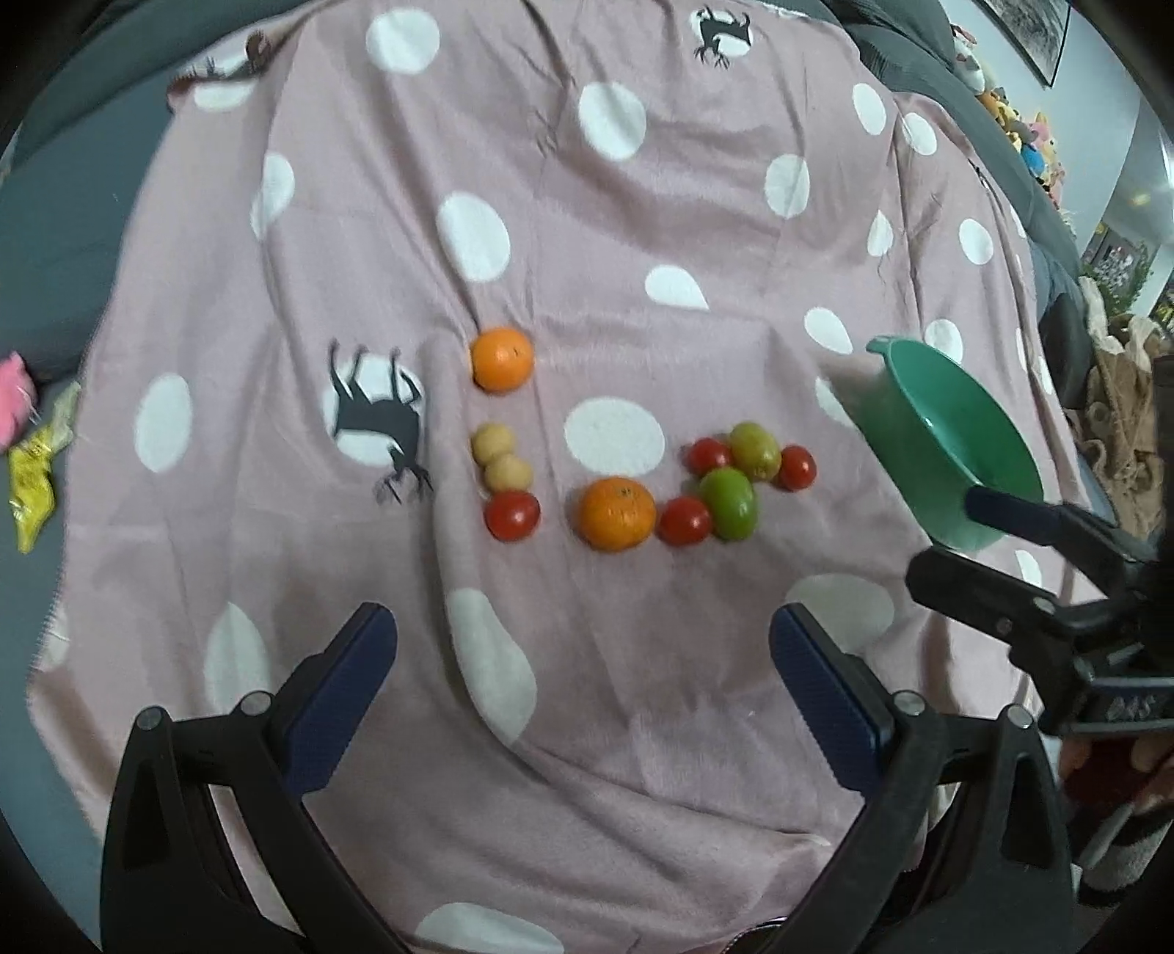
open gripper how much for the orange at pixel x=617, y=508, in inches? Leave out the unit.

1.6

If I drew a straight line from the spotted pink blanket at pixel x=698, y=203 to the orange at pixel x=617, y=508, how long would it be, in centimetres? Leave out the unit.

30.7

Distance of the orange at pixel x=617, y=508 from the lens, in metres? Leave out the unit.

0.227

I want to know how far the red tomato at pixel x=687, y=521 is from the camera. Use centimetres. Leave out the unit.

24.1

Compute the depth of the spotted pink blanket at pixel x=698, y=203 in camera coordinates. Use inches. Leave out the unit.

13.7

